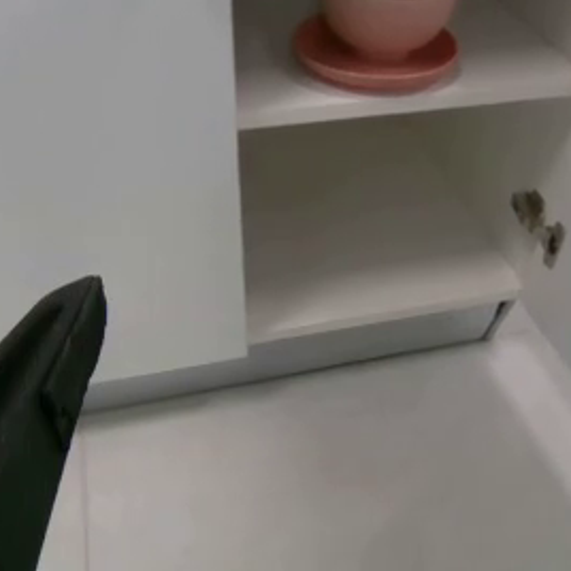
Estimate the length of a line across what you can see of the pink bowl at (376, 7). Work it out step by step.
Real span: about 12.6 cm
Opposite edges: (324, 7), (454, 7)
Span in pixels = 454 - 324 = 130 px
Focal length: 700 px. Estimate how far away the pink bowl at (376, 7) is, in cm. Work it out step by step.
Depth = focal length * real span / span in pixels = 700 * 12.6 / 130 = 67.8 cm
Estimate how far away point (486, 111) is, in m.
0.896
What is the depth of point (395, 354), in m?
0.969
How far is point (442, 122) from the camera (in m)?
1.007
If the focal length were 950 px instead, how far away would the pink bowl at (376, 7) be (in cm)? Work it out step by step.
Depth = focal length * real span / span in pixels = 950 * 12.6 / 130 = 92.1 cm
